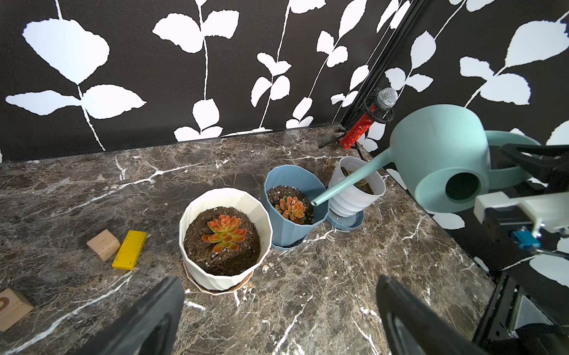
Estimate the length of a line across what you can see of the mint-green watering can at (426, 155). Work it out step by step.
Actual span ≈ 16.8 cm
Opposite edges: (423, 208), (429, 106)
Apparent span = √((429 - 423)² + (208 - 106)²) = 102 px
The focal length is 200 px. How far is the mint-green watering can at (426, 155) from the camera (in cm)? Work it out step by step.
Distance = focal length × actual span / apparent span = 200 × 16.8 / 102 = 32.9 cm
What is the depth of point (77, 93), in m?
0.380
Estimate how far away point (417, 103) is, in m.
0.732
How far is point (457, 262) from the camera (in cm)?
58.7
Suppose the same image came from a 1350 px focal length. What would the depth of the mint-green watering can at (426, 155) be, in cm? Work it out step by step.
Distance = focal length × actual span / apparent span = 1350 × 16.8 / 102 = 222.4 cm
